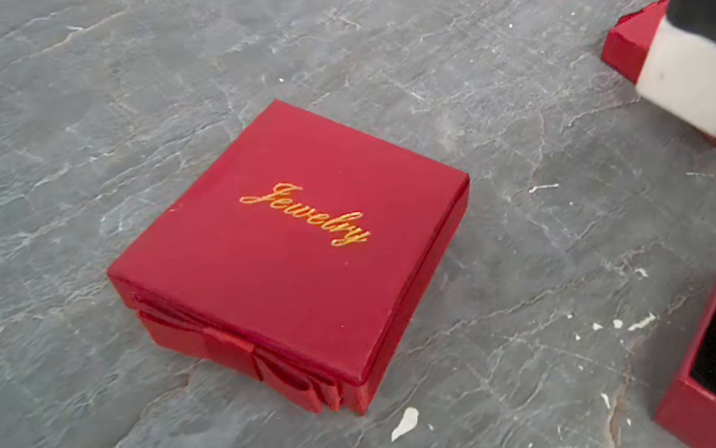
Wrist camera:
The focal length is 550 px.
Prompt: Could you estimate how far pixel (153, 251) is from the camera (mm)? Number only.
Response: 197

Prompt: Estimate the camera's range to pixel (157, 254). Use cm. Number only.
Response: 19.6

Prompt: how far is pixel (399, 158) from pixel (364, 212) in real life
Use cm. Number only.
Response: 2.8

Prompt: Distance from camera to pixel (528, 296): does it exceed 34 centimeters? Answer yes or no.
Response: No.

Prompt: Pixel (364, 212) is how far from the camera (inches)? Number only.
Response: 7.8

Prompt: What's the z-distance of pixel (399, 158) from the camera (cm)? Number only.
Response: 21.4

